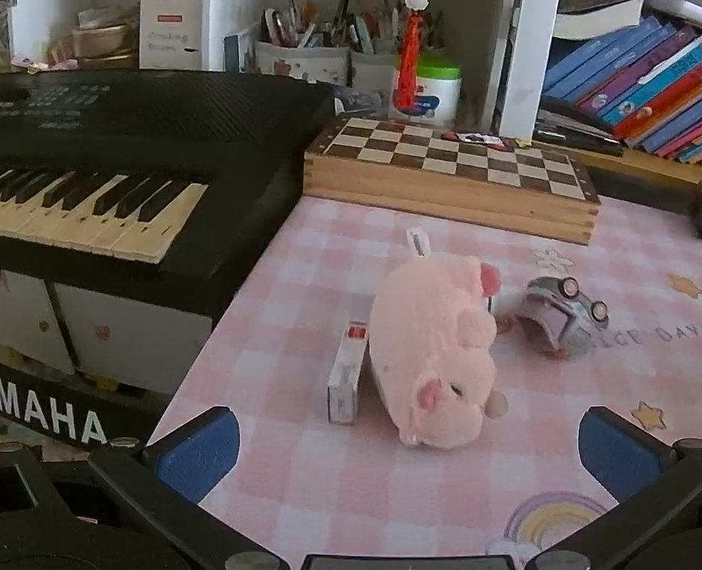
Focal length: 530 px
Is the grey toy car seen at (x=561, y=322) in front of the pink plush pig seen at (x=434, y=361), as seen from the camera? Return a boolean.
False
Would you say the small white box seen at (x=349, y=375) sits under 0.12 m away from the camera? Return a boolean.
False
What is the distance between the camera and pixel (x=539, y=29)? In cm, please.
50.0 cm
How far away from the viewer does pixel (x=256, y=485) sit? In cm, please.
25.3 cm
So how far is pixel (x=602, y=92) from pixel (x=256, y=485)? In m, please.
0.615 m
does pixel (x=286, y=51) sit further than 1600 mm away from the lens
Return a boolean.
False
